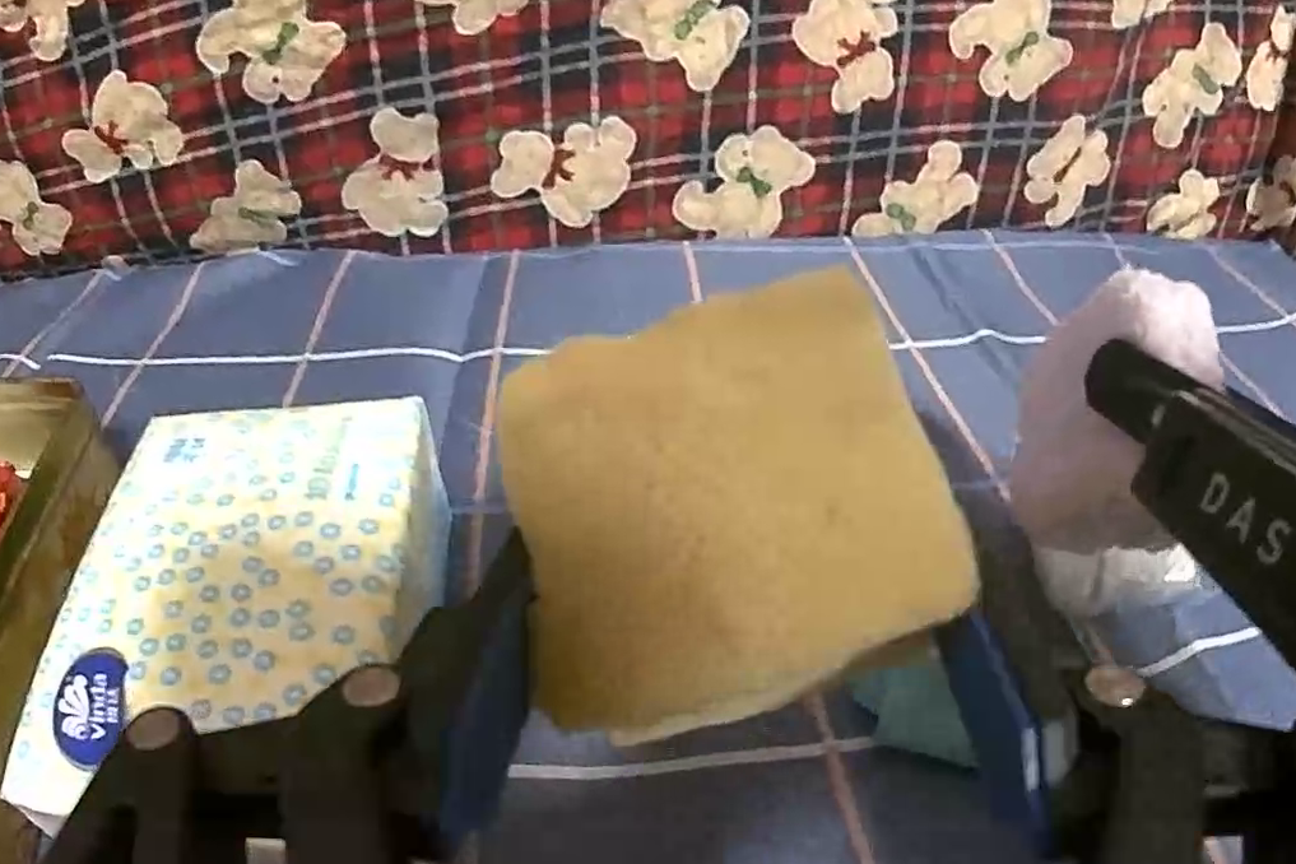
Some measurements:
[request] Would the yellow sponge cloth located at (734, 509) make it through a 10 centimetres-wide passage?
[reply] Yes.
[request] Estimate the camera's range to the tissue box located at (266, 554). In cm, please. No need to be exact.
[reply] 14 centimetres or so.
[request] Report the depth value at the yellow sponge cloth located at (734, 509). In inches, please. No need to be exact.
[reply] It's roughly 4 inches from the lens.
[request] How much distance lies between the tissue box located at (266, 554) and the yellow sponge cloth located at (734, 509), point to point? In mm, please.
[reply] I get 115 millimetres.
